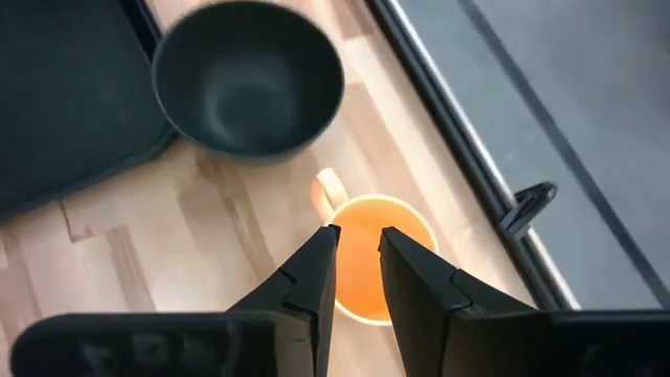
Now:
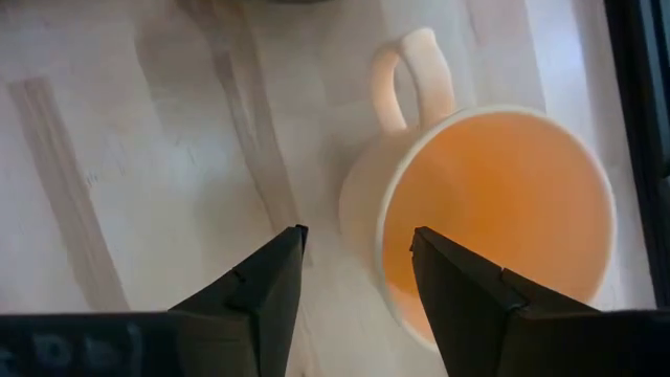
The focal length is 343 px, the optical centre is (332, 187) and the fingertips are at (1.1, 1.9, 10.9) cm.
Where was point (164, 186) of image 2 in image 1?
[197, 281]
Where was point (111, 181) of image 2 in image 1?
[163, 283]
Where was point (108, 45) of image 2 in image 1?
[161, 201]
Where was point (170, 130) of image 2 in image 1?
[199, 245]
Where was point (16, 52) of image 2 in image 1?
[110, 213]
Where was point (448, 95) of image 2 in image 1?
[345, 199]
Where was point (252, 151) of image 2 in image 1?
[250, 249]
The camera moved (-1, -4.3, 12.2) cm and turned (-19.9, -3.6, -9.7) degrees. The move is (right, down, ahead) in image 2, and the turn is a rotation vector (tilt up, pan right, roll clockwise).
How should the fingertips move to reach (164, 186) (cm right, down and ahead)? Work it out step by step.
In image 1: (197, 281)
Lens distortion: small
Without the rotation = (197, 281) rotated by (19.9, 3.6, 9.7) degrees = (221, 138)
Parallax in x = 221 − 164 = 57 px
Pixels from centre = 221 − 332 = -111 px
Depth = (focal length × move right − pixels from centre × move ahead) ÷ parallax = (343 × (-1) − (-111) × 12.2) ÷ 57 = (-343 − (-1354.2)) ÷ 57 = 1011.2 ÷ 57 = 17.7 cm
Right of the camera = (x − centre x) × depth ÷ focal length = (164 − 332) × 17.7 ÷ 343 = -8.7 cm
Down from the camera = (y − centre y) × depth ÷ focal length = (186 − 187) × 17.7 ÷ 343 = -0.1 cm
Offset = (right, down, depth) − fingertips = (-8.7, -0.1, 17.7) − (1.1, 1.9, 10.9) = (-9.8, -2.0, 6.8) cm
Is that point where the fingertips would close? no
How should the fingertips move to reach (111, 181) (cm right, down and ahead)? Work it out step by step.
In image 1: (163, 283)
Lens distortion: small
Without the rotation = (163, 283) rotated by (19.9, 3.6, 9.7) degrees = (189, 135)
Parallax in x = 189 − 111 = 78 px
Pixels from centre = 189 − 332 = -143 px
Depth = (focal length × move right − pixels from centre × move ahead) ÷ parallax = (343 × (-1) − (-143) × 12.2) ÷ 78 = (-343 − (-1744.6)) ÷ 78 = 1401.6 ÷ 78 = 18.0 cm
Right of the camera ≈ -11.8 cm
Down from the camera ≈ -0.3 cm
Offset = (right, down, depth) − fingertips = (-11.8, -0.3, 18.0) − (1.1, 1.9, 10.9) = (-12.9, -2.2, 7.1) cm
Is that point where the fingertips would close? no
